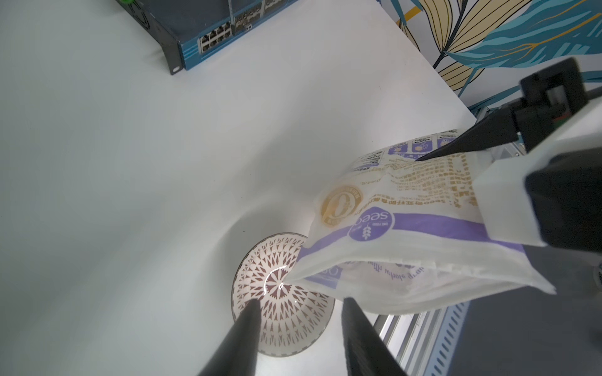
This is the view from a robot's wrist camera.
how far is the small round white lattice-patterned bowl near <295, 310> in front of gripper along the direction its pointing
Answer in inches.
around 4.1 in
Tell me the horizontal and vertical moves to align the end effector with the small round white lattice-patterned bowl near <295, 310>. Answer in inches.
0.2 in left; 6.0 in down
